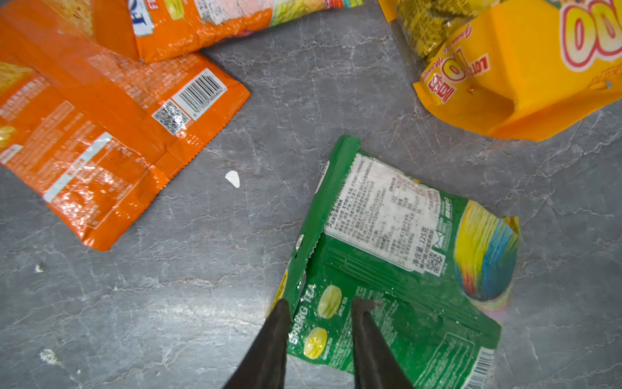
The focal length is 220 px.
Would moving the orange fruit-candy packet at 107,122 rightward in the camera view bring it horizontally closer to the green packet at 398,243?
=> yes
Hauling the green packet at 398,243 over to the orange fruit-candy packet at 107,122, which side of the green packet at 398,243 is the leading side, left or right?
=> left
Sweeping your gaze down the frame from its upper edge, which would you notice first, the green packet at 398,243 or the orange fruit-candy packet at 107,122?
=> the orange fruit-candy packet
